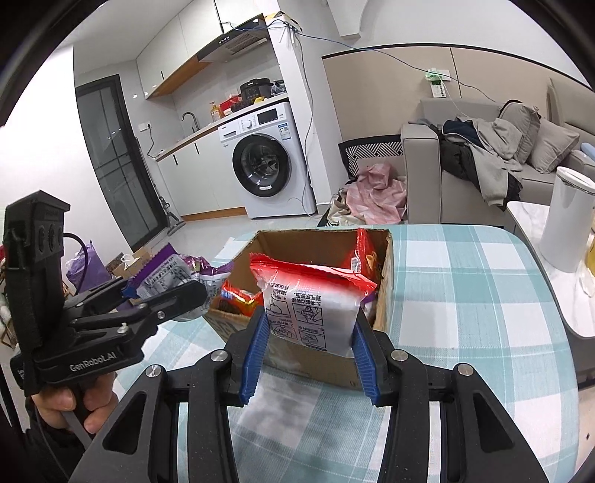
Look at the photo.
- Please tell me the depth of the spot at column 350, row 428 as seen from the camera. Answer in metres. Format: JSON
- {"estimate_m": 0.198}
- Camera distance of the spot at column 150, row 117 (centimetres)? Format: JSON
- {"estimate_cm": 200.3}
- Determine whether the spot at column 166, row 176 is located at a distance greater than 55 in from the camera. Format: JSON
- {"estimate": true}
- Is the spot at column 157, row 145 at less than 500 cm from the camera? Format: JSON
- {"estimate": true}
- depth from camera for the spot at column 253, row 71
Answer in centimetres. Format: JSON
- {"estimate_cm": 172.8}
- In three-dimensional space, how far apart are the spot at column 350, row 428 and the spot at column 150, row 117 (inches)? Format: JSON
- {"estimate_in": 134.5}
